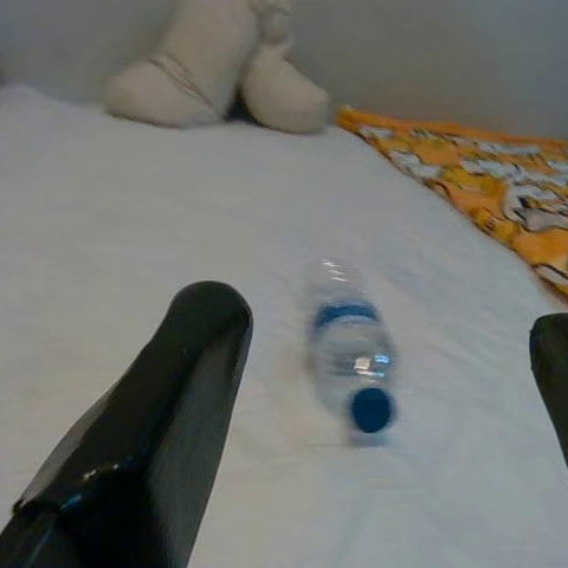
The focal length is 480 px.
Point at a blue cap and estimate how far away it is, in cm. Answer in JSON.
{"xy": [372, 407], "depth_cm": 32.1}
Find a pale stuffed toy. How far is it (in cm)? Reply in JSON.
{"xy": [224, 47], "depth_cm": 102.1}
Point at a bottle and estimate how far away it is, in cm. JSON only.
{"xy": [350, 346], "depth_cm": 35.9}
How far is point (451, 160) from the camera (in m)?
1.079
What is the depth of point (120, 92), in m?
0.998
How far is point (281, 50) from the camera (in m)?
1.086
